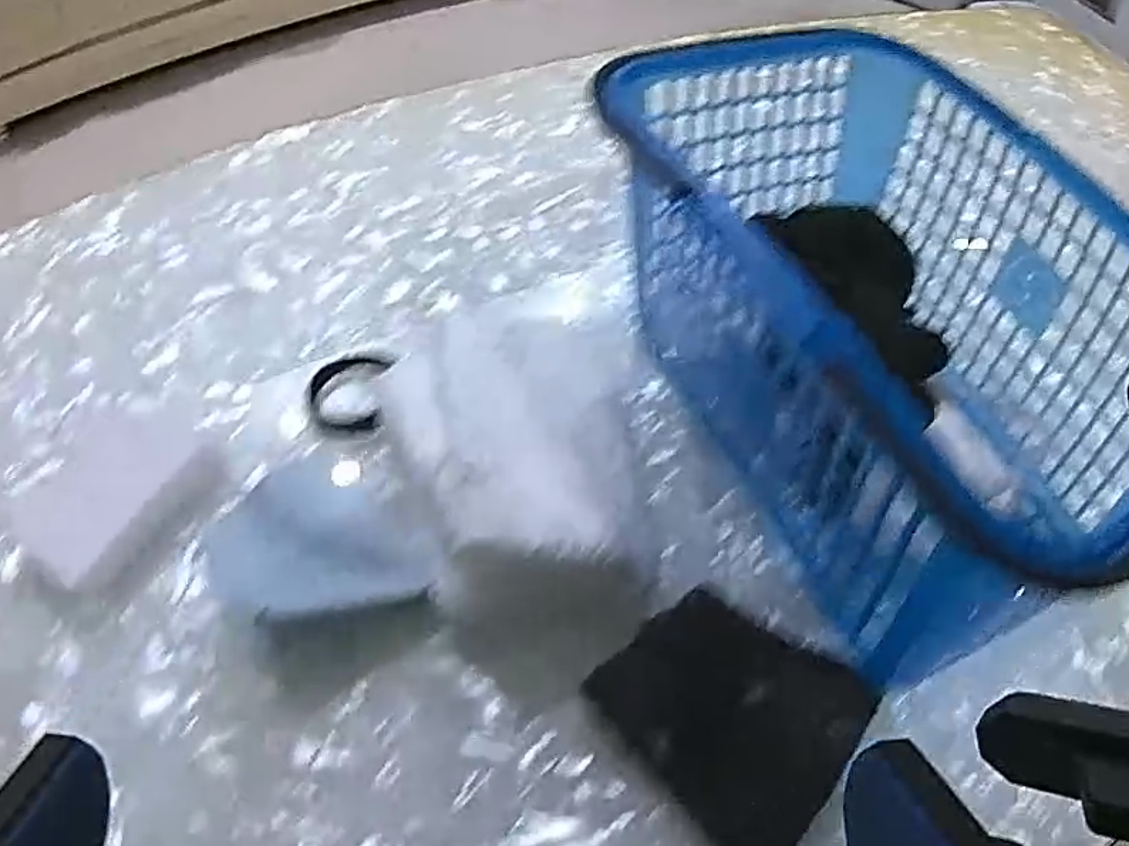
- If this photo were flipped left-to-right, on which side would the black cloth at (x=744, y=723) appear, right or left?
Options: right | left
- left
- Trimming one side off the image so that the black cloth at (x=744, y=723) stays in, which side goes, the right or left?
Options: right | left
- left
